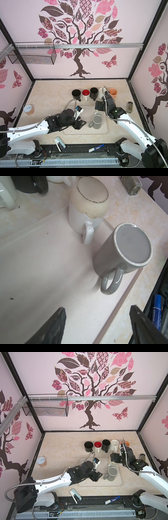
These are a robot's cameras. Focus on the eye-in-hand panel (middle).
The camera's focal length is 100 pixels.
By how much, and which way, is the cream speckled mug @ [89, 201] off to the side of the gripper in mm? Left 13 millimetres
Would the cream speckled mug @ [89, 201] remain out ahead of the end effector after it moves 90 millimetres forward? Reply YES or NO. YES
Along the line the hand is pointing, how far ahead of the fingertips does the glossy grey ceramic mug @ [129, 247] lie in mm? Approximately 82 millimetres
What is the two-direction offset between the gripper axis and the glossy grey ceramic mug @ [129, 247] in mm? Right 53 millimetres / up 33 millimetres
